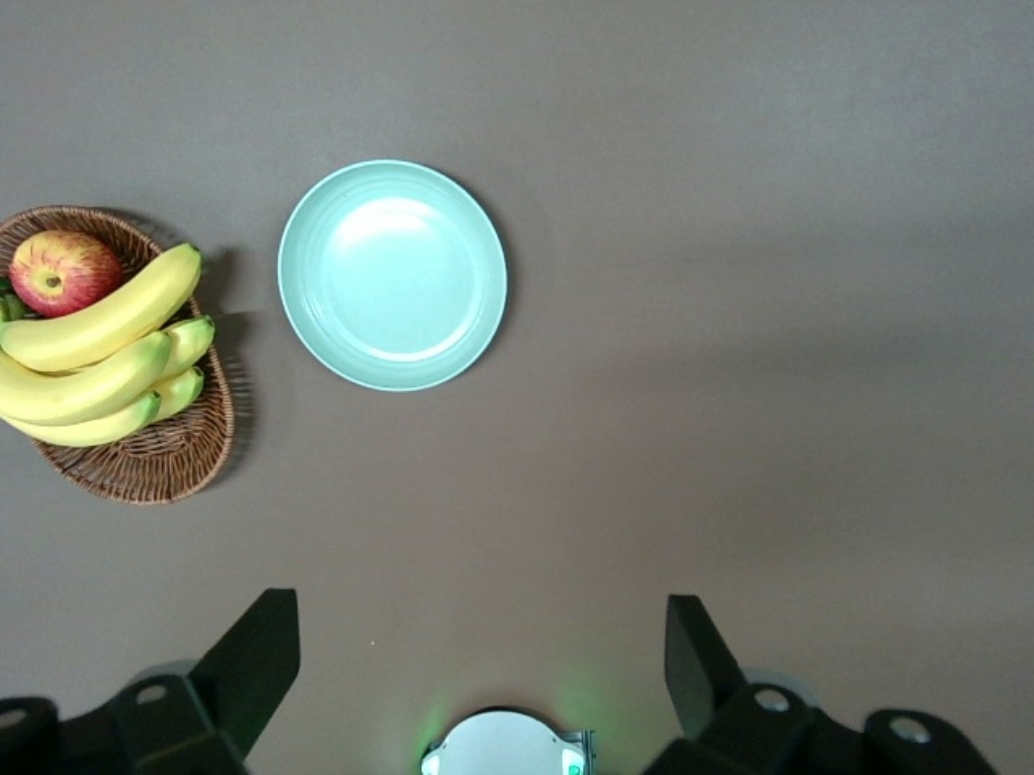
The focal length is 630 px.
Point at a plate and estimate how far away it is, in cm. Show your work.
Pixel: (393, 265)
Edges: (392, 160), (392, 389)
Apparent span = 389 - 160 = 229 px
True span ~ 19.8 cm
Depth = focal length * true span / apparent span = 630 * 19.8 / 229 = 54.5 cm
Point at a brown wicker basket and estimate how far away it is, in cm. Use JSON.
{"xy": [170, 459], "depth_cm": 61.3}
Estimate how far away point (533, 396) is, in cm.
59.5
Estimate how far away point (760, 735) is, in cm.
9.6
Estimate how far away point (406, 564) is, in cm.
65.4
